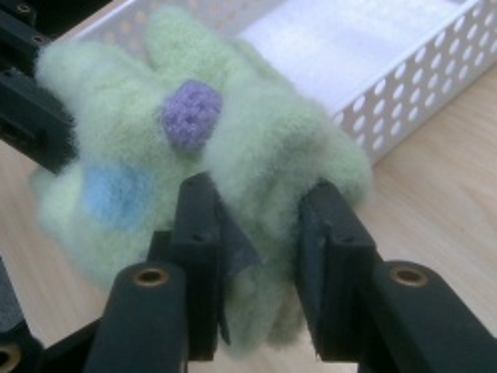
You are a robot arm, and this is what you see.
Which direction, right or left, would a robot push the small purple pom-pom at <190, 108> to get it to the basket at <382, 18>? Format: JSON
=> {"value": "right"}
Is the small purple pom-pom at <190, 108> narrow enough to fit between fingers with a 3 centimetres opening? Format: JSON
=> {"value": true}
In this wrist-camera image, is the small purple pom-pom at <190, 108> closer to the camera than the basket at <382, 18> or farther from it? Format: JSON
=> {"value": "closer"}
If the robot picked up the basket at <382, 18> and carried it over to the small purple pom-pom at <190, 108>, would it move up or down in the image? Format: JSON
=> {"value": "down"}
